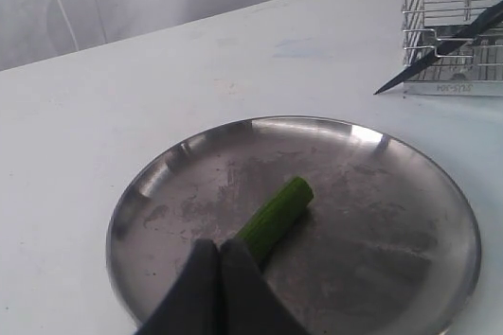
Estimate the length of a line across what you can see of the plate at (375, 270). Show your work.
Actual size ≈ 24.8 cm
Opposite edges: (123, 194), (478, 276)
Size in pixels = sqrt((478 - 123)^2 + (276 - 194)^2) = 364 px
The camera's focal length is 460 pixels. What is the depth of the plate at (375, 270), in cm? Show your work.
Distance from the camera = focal length * actual size / size in pixels = 460 * 24.8 / 364 = 31.3 cm
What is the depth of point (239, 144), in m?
0.431
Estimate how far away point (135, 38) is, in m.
0.719
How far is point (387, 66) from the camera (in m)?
0.533
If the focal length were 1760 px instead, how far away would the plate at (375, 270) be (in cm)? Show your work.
Distance from the camera = focal length * actual size / size in pixels = 1760 * 24.8 / 364 = 119.9 cm
